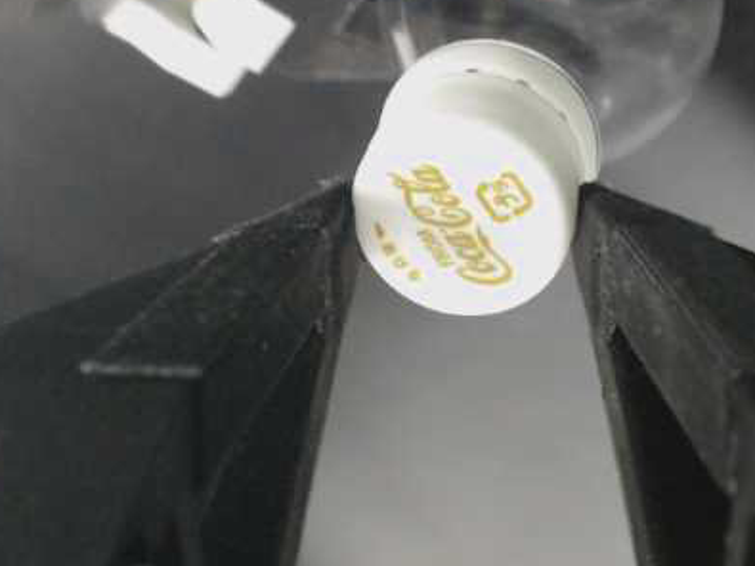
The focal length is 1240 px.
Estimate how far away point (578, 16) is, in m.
0.223
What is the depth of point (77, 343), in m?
0.094
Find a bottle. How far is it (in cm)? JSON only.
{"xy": [549, 0], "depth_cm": 22.2}
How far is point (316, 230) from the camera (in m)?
0.131
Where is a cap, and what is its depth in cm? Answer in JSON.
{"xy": [482, 153], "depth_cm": 15.6}
